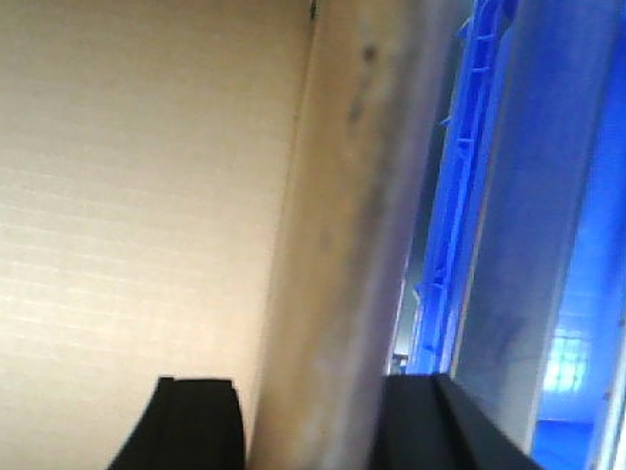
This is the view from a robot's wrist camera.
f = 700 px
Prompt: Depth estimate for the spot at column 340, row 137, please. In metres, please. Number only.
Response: 0.064

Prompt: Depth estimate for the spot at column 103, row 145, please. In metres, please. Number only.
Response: 0.294

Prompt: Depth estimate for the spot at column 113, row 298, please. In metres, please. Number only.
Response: 0.299

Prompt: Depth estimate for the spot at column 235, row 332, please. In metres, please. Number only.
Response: 0.305

